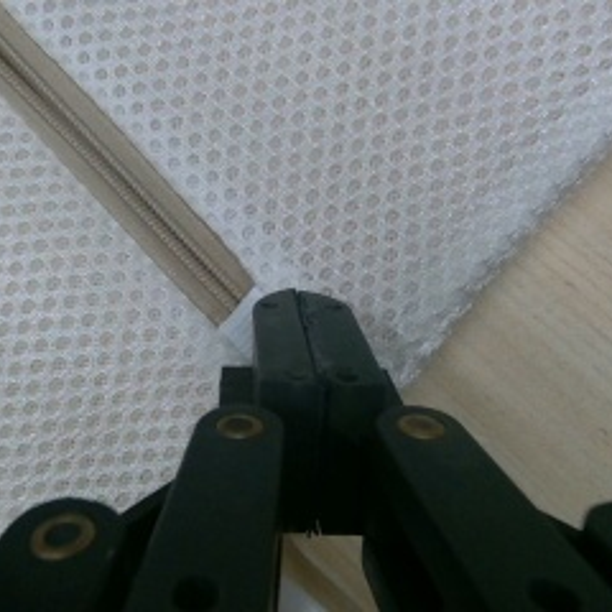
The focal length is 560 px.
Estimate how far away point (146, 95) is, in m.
0.122
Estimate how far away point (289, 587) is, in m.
0.097
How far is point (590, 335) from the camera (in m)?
0.105
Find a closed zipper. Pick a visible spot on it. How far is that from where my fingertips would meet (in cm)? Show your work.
Where the fingertips would meet: at (292, 338), depth ≈ 11.2 cm
Closed zipper: at (93, 154), depth ≈ 12.2 cm
Forward = object depth - fingertip depth = 12.2 - 11.2 = 1.0 cm
Right of the fingertips ≈ -4.3 cm
Down from the fingertips ≈ -4.0 cm
Total distance = sqrt(forward^2 + right^2 + down^2) = sqrt(1.0^2 + (-4.3)^2 + (-4.0)^2) = 6.0 cm
